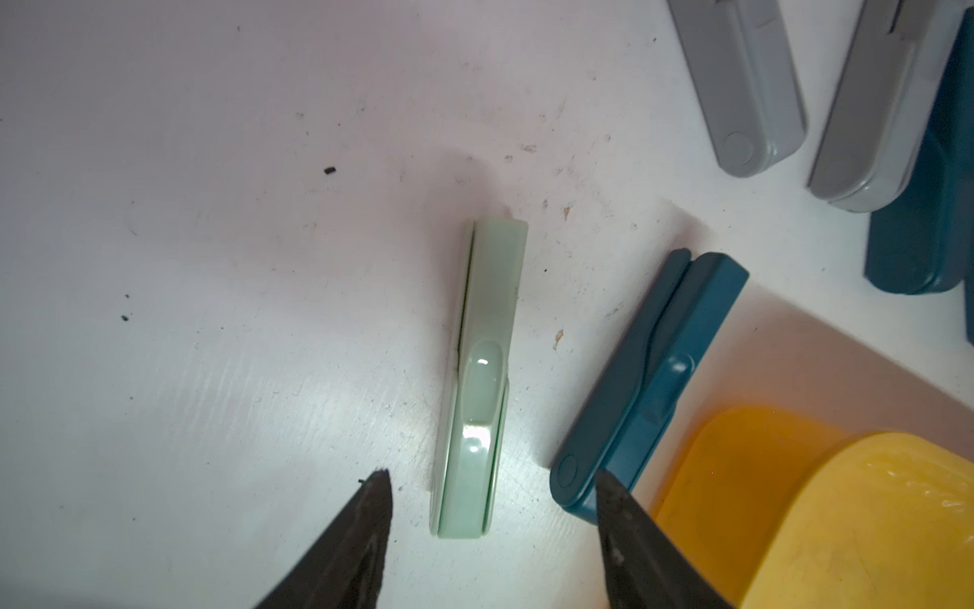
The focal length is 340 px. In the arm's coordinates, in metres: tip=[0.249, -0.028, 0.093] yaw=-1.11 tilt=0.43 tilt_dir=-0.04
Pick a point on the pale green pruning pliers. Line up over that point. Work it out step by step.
Pale green pruning pliers: pixel (482, 379)
Where the gripper would land: (460, 407)
Offset right in the image ≈ 0.011 m
Offset up in the image ≈ 0.011 m
Image right, in the arm's axes = (cos(yaw), sin(yaw)) = (cos(-1.11), sin(-1.11)) = (0.445, -0.896)
Image up, in the arm's axes = (-sin(yaw), cos(yaw)) = (0.896, 0.445)
Move = offset right × image right + offset up × image up = 0.011 × (0.445, -0.896) + 0.011 × (0.896, 0.445) = (0.015, -0.005) m
Goal = tip + move = (0.249, -0.028) + (0.015, -0.005) = (0.264, -0.033) m
Length of the move = √(0.015² + (-0.005)²) = 0.016 m
Lined up to begin with (within 0.02 m)? 0.016 < 0.02, so yes
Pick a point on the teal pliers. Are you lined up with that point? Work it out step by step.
Teal pliers: pixel (648, 379)
Where the gripper would land: (460, 407)
Offset right in the image ≈ 0.091 m
Offset up in the image ≈ 0.007 m
Image right, in the arm's axes = (cos(yaw), sin(yaw)) = (cos(-1.11), sin(-1.11)) = (0.445, -0.896)
Image up, in the arm's axes = (-sin(yaw), cos(yaw)) = (0.896, 0.445)
Move = offset right × image right + offset up × image up = 0.091 × (0.445, -0.896) + 0.007 × (0.896, 0.445) = (0.047, -0.078) m
Goal = tip + move = (0.249, -0.028) + (0.047, -0.078) = (0.296, -0.106) m
Length of the move = √(0.047² + (-0.078)²) = 0.091 m
Lined up (within 0.02 m)? 0.091 ≥ 0.02, so no
